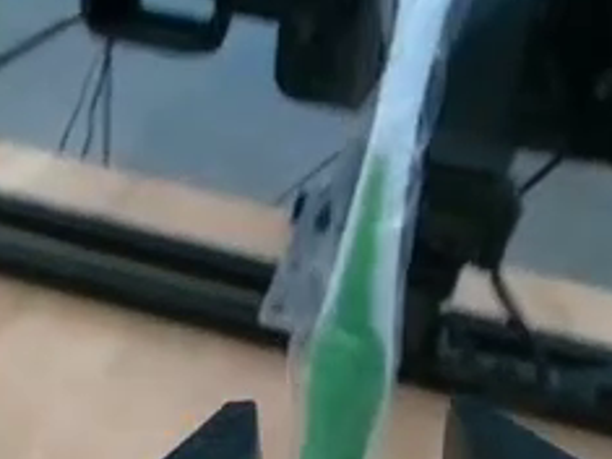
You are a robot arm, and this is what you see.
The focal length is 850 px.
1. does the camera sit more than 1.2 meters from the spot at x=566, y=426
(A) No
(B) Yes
A
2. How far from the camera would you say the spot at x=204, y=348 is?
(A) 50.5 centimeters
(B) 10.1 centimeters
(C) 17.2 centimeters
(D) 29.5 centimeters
A
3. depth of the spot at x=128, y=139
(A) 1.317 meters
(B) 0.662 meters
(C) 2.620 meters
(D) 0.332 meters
C
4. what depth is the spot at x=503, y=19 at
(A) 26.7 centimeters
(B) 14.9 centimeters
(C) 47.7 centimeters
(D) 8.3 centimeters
B
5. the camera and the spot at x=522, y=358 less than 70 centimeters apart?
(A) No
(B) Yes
B
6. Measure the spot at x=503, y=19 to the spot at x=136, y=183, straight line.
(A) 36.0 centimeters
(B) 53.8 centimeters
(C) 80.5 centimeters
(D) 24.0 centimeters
B
